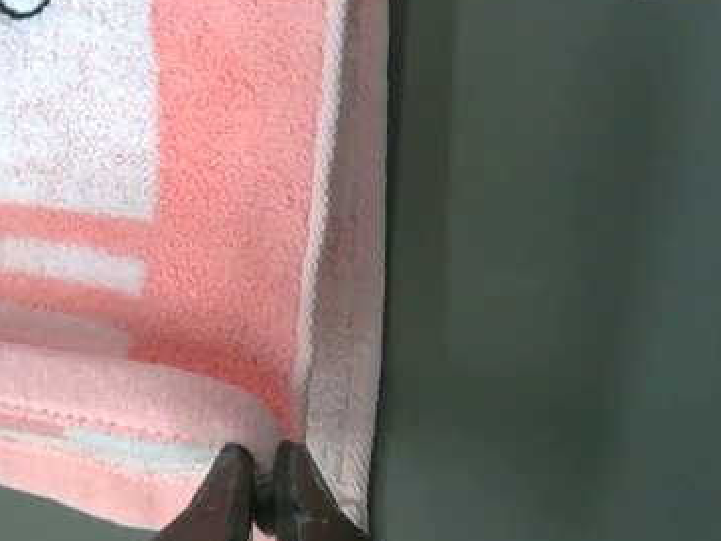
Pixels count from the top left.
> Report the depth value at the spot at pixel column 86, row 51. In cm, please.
19.2 cm
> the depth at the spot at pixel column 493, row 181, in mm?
167 mm
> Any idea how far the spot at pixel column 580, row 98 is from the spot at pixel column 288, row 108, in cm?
5.9 cm
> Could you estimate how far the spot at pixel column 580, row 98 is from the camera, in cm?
16.1 cm
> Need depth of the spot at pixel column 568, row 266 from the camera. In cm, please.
16.3 cm
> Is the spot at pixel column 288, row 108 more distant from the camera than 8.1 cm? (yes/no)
yes
